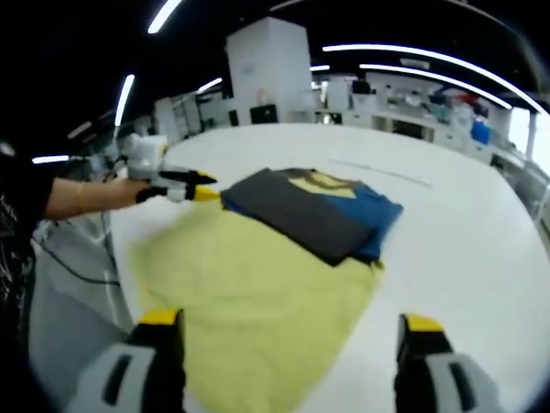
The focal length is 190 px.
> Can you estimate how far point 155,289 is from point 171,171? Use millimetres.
roughly 216 mm
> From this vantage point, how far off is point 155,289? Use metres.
roughly 0.215 m
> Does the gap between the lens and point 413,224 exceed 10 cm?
yes
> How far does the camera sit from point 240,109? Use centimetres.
roughly 300.3 cm
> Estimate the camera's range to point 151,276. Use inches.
roughly 9.3 in
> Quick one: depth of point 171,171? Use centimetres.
roughly 32.5 cm
